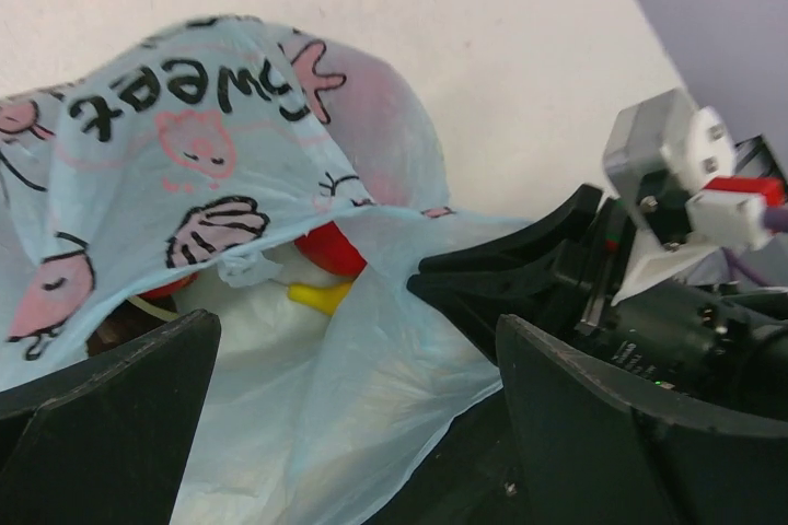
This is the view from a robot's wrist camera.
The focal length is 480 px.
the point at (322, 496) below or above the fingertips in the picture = Below.
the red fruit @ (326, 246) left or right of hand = Left.
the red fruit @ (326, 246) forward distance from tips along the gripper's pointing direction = 5 in.
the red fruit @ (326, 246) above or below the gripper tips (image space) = Above.
